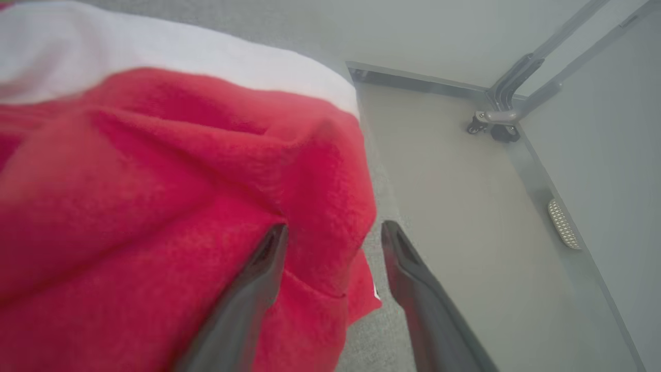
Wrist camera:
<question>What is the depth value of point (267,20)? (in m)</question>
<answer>0.238 m.</answer>
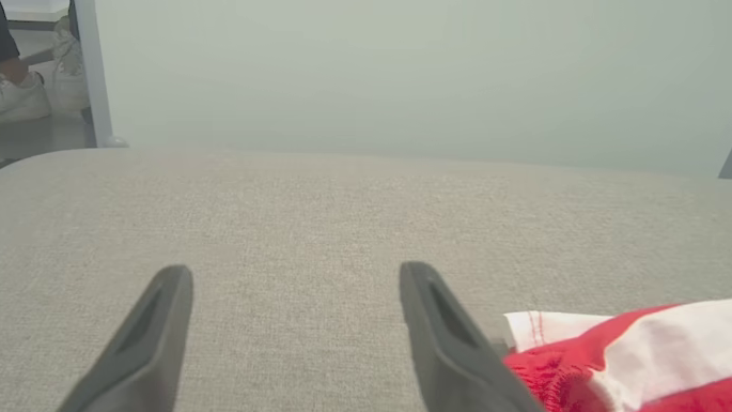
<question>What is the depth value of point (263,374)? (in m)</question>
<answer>0.249 m.</answer>
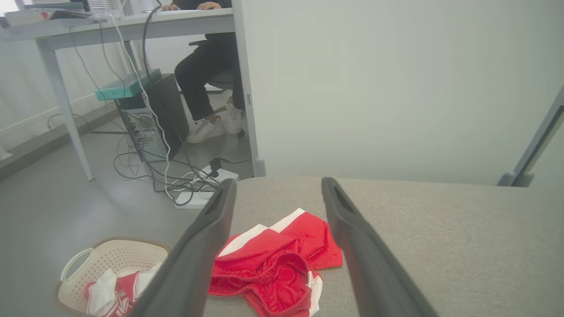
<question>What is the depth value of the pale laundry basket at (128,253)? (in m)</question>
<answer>0.727 m.</answer>
